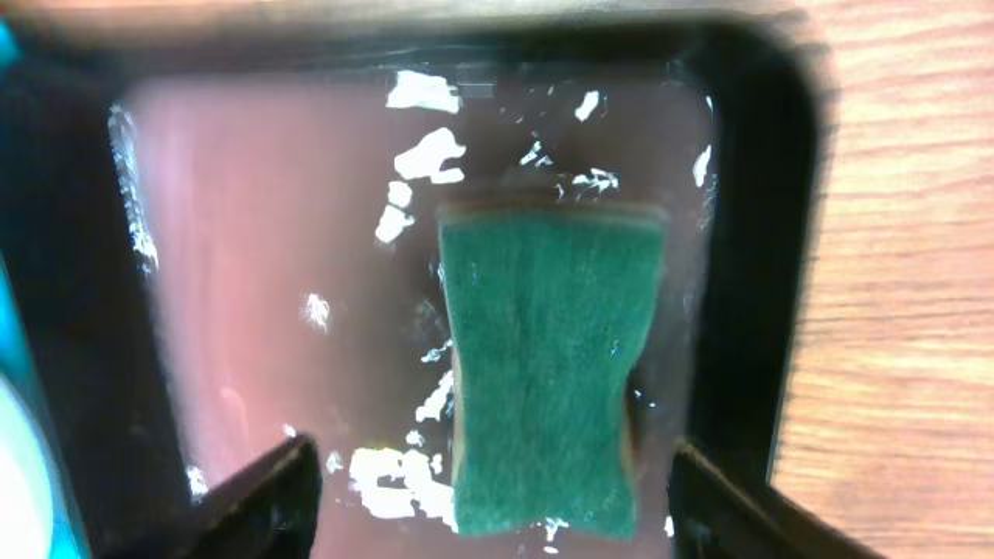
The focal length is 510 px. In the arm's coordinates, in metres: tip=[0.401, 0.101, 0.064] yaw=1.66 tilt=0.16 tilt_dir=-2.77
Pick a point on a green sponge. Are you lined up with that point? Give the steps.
Green sponge: at (553, 266)
Where the gripper would land: (499, 371)
Offset right in the image: about 0.013 m
Offset up in the image: about 0.029 m
Image right, in the arm's axes = (cos(yaw), sin(yaw)) = (cos(1.66), sin(1.66)) = (-0.089, 0.996)
Image up, in the arm's axes = (-sin(yaw), cos(yaw)) = (-0.996, -0.089)
Move = offset right * image right + offset up * image up = 0.013 * (-0.089, 0.996) + 0.029 * (-0.996, -0.089) = (-0.030, 0.010) m
New position = tip + move = (0.401, 0.101) + (-0.030, 0.010) = (0.371, 0.111) m
Length of the move = sqrt((-0.030)^2 + 0.010^2) = 0.032 m
Lined up (within 0.02 m)? 0.032 >= 0.02, so no
